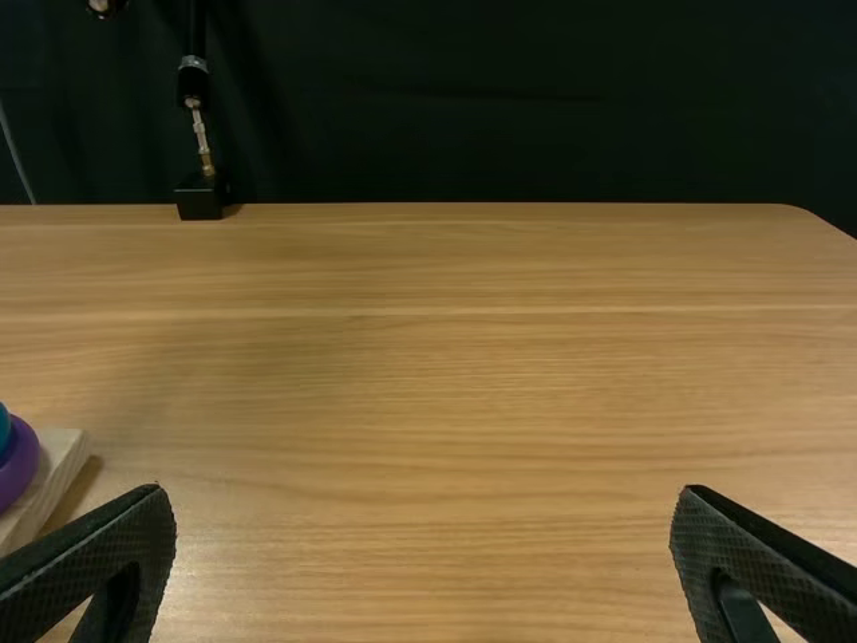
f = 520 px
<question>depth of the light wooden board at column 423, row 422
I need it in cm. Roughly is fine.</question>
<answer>32 cm</answer>
